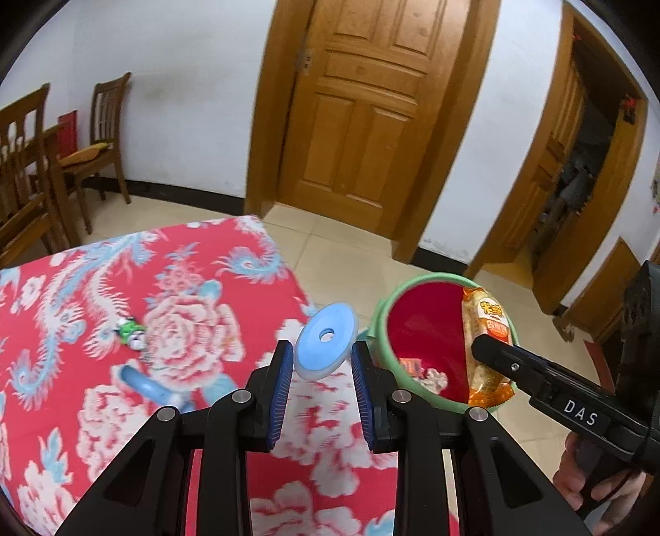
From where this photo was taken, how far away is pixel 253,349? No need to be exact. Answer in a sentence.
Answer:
I'd say 0.24 metres.
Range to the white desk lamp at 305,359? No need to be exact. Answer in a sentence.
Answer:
No white desk lamp in view, so I can't say.
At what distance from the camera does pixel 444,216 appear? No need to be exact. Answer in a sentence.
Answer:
I'd estimate 1.18 metres.
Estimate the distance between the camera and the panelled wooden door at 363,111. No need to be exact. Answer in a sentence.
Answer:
The camera is 1.13 metres from the panelled wooden door at 363,111.
